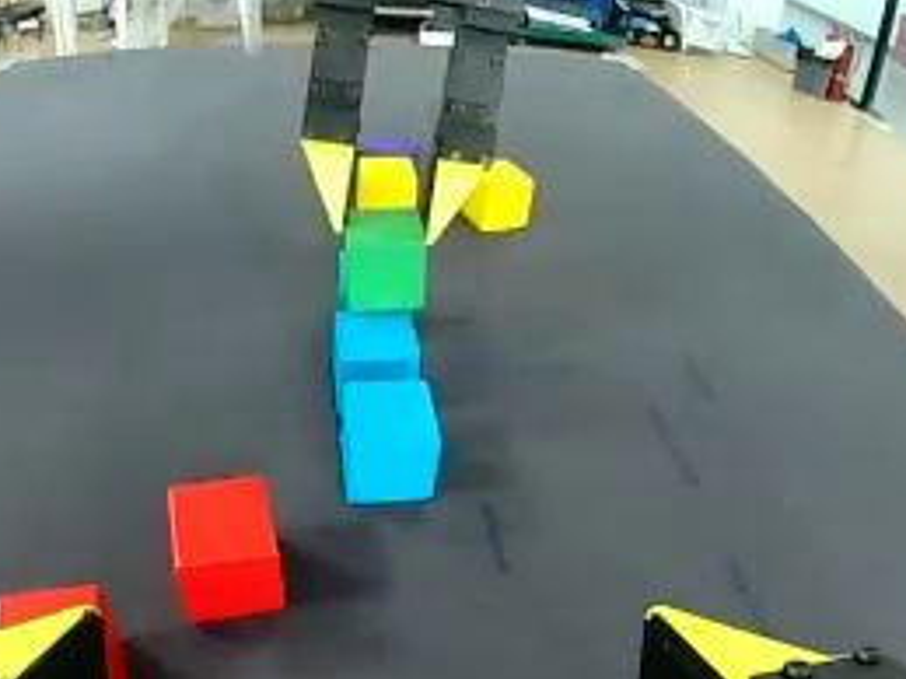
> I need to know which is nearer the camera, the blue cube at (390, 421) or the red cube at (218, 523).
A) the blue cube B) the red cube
B)
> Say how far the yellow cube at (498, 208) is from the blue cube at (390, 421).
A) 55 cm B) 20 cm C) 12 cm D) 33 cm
B)
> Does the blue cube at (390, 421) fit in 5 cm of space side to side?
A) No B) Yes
B)
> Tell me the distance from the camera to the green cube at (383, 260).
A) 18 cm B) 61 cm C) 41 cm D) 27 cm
D)
